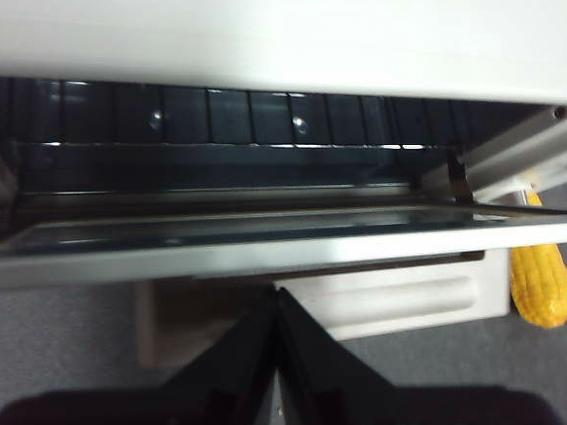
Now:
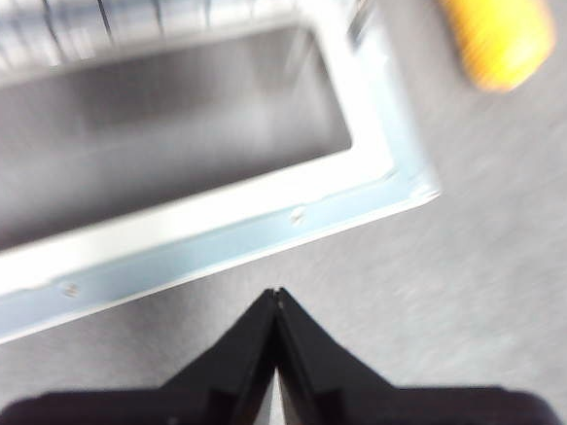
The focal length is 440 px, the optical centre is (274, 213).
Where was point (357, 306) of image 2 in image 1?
out of view
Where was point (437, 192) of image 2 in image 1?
hidden
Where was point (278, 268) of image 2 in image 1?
out of view
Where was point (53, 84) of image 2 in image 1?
hidden
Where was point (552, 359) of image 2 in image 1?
out of view
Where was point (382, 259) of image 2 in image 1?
out of view
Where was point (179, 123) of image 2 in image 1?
hidden
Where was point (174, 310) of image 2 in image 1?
out of view
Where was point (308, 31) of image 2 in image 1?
hidden
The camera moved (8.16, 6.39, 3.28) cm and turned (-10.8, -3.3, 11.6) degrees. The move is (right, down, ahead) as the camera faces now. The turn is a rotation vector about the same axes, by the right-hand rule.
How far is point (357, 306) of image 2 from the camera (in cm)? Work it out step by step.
Same point in image 1: out of view, so can't triangulate
Depth by eye ~ 29.2 cm
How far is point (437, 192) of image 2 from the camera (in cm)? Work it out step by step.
Same point in image 1: hidden, so can't triangulate
Depth by eye ~ 31.2 cm
